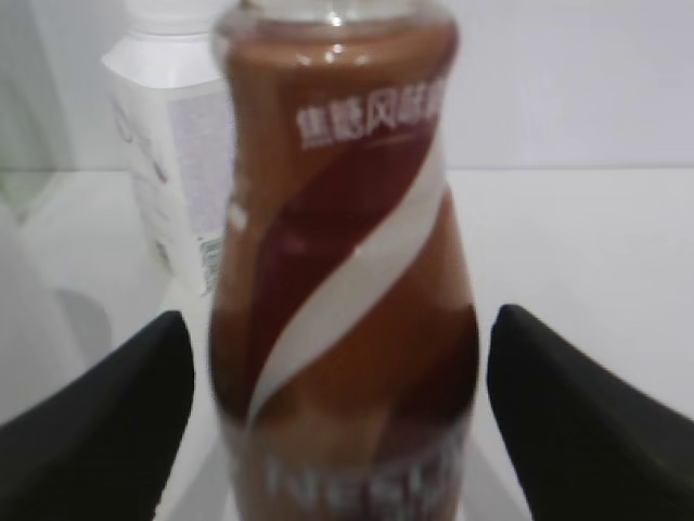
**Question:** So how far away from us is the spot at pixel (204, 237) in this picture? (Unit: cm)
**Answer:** 22.9

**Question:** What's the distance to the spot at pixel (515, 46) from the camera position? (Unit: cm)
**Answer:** 29.4

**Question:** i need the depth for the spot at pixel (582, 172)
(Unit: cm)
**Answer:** 32.0

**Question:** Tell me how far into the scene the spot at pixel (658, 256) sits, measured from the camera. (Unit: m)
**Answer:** 0.256

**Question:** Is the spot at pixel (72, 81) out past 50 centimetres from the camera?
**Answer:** nope

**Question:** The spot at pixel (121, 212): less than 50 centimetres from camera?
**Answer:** yep

